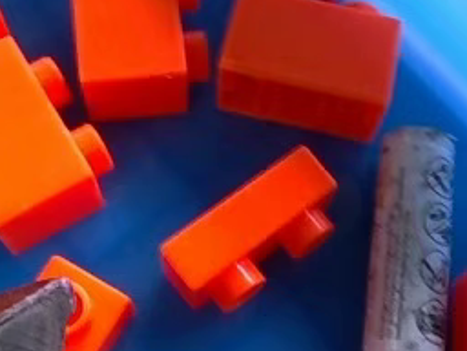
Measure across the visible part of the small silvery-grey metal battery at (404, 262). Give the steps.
Real size ≈ 1.3 cm
Edges: (371, 261), (447, 265)
Size in the image = √((447 - 371)² + (265 - 261)²) = 76 px
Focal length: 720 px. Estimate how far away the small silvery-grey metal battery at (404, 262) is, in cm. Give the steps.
Depth = focal length × real size / size in the image = 720 × 1.3 / 76 = 12.3 cm
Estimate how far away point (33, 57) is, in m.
0.144
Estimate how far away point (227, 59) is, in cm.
13.2
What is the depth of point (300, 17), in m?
0.135
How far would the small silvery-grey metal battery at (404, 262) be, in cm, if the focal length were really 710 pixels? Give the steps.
Depth = focal length × real size / size in the image = 710 × 1.3 / 76 = 12.1 cm
